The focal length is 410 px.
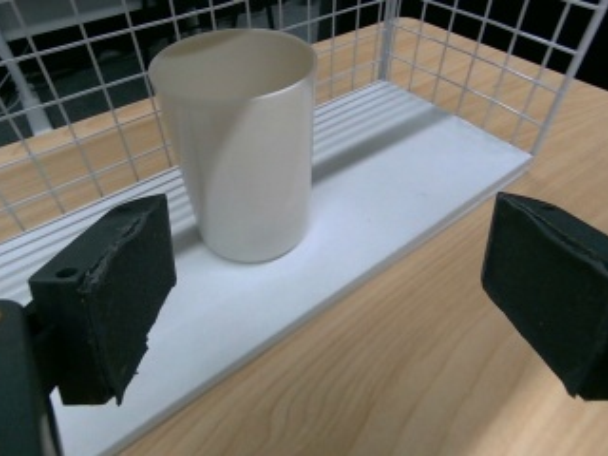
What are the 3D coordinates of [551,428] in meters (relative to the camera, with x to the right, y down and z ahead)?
(0.115, 0.093, 0.190)

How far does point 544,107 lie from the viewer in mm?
390

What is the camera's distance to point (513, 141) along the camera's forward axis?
34.8 centimetres

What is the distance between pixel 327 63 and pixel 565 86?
247mm

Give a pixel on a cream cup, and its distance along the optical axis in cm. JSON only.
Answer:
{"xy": [238, 143], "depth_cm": 16.9}

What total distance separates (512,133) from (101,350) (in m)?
0.372

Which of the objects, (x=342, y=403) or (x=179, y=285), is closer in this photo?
(x=342, y=403)

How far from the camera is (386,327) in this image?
226 millimetres

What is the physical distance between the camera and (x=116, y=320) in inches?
2.93

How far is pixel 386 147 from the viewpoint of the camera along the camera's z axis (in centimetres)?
31.8

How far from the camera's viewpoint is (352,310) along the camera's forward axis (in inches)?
9.21

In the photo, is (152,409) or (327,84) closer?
(152,409)

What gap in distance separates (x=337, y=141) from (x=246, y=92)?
0.121 m

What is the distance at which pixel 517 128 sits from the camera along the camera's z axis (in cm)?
35.3

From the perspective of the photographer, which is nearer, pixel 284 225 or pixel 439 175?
pixel 284 225

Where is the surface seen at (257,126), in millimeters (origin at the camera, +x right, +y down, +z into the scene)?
(-19, -40, 164)

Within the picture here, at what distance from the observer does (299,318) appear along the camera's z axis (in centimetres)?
21.4

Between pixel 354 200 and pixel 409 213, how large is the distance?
0.120ft
